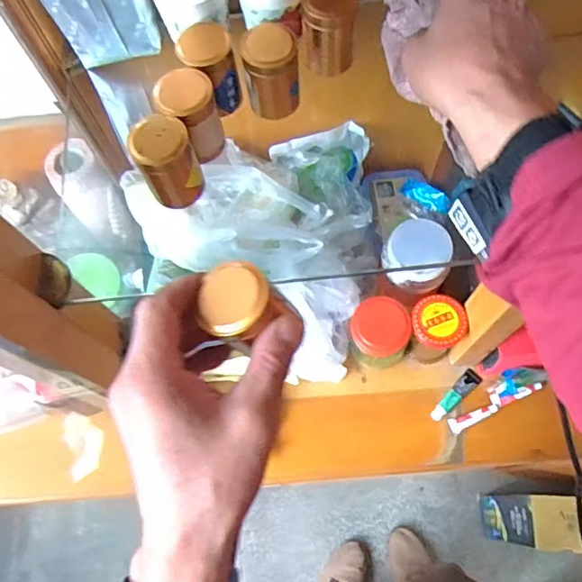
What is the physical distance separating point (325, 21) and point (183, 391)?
323mm

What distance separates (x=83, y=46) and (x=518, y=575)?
130.0cm

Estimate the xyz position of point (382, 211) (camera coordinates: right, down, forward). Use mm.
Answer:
(123, -107, 721)

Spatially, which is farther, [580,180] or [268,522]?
[268,522]

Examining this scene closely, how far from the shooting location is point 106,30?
44.5 centimetres

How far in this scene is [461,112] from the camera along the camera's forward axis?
0.322 m

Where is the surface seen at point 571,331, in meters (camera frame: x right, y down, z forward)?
(0.140, 0.020, 0.268)

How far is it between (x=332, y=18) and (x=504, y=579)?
123.1 cm

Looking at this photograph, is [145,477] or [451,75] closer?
[145,477]

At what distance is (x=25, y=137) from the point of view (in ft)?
2.269

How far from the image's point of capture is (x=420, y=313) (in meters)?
0.635

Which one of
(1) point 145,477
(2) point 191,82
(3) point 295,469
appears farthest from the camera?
(3) point 295,469

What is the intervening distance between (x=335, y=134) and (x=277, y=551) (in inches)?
38.19

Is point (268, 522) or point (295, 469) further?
point (268, 522)

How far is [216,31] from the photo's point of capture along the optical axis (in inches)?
16.48

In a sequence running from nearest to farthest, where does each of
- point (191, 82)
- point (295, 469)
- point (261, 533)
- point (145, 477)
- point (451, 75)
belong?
point (145, 477), point (451, 75), point (191, 82), point (295, 469), point (261, 533)

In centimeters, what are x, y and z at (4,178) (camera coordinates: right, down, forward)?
(-37.0, -14.5, 69.3)

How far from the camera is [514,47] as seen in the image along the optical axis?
0.326 meters

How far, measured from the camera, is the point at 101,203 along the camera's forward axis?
2.113 feet

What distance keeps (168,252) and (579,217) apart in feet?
1.609

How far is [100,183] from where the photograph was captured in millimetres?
646

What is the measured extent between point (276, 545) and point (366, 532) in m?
0.214

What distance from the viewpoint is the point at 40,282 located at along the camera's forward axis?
0.411 meters
